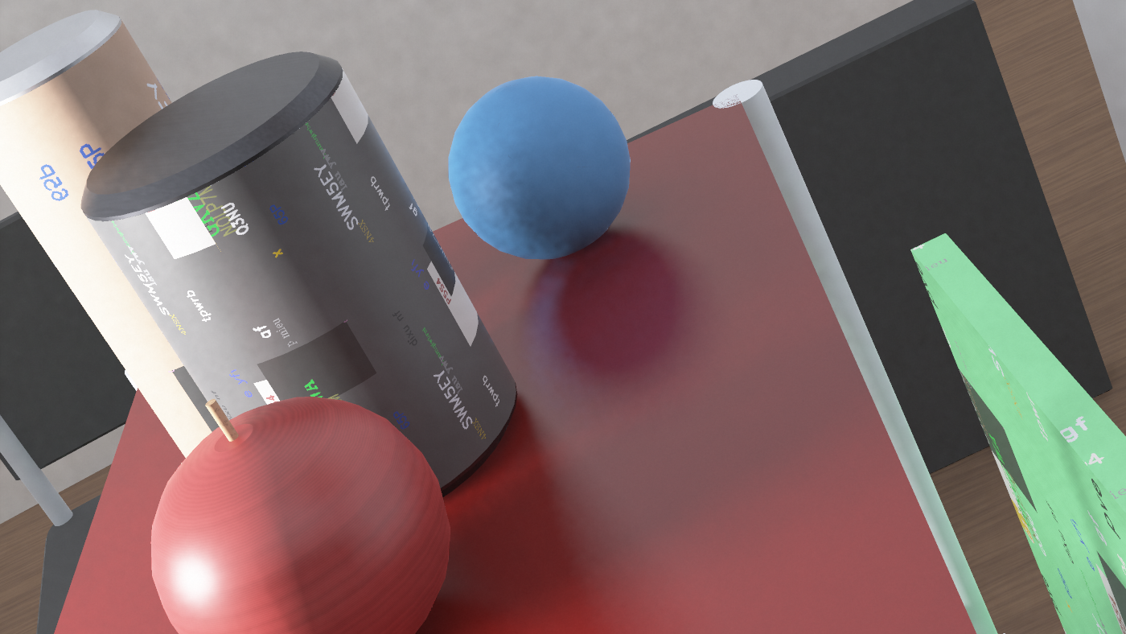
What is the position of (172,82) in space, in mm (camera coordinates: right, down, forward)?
(-750, -450, 3236)

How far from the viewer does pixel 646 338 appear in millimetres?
465

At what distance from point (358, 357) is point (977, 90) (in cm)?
175.1

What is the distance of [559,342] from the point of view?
48.6 cm

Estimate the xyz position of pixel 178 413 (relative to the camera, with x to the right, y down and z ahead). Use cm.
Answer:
(-11.4, 2.8, 49.8)

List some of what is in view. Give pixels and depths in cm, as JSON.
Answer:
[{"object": "ball", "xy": [539, 167], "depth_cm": 49.7}]

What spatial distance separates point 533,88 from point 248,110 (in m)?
0.119

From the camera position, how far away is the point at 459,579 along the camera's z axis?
0.406m

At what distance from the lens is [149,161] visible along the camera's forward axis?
413 millimetres

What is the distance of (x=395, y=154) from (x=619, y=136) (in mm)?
2912

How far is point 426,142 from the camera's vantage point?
3397 mm

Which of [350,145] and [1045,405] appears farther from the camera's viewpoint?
[1045,405]

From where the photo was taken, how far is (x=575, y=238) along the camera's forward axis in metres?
0.512

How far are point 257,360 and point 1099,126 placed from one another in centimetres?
266.9

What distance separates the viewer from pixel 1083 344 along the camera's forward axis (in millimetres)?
2225

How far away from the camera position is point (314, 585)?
356 mm

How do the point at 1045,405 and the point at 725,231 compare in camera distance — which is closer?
the point at 725,231

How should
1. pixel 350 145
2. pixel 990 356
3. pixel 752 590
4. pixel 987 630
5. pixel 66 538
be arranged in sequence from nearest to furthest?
pixel 752 590 → pixel 350 145 → pixel 987 630 → pixel 990 356 → pixel 66 538
